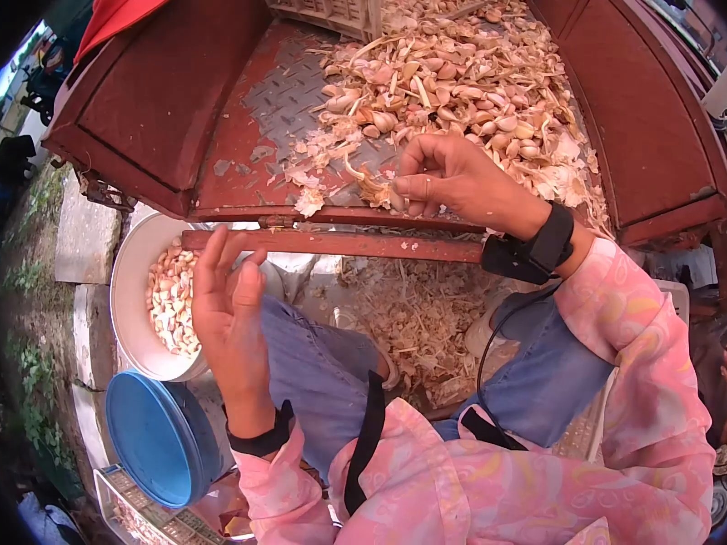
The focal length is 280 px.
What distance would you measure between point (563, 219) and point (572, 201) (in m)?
0.178

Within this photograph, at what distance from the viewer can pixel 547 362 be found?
270 millimetres

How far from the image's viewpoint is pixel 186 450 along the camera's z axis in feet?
1.165

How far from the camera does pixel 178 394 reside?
425 millimetres

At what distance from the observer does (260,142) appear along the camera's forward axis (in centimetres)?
33.9

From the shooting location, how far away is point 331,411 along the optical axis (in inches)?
13.43

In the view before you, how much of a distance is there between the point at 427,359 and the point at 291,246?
0.472 m

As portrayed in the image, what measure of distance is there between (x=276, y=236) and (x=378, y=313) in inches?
16.73

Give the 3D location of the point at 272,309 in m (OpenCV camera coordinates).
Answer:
(-0.122, 0.049, 0.363)

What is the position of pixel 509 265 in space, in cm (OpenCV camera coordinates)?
(13.2, -0.6, 22.9)

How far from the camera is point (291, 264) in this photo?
0.773m

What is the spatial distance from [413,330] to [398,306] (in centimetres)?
6.6

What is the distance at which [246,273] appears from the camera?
0.635 feet

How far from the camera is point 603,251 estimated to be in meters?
0.165

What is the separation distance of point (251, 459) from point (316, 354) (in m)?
0.193

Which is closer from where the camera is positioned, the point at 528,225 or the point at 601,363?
the point at 528,225

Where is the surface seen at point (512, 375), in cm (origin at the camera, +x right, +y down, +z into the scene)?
(20.1, 14.0, 32.4)

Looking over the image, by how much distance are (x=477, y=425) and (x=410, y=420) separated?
10.5 cm

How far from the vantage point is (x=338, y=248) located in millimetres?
311
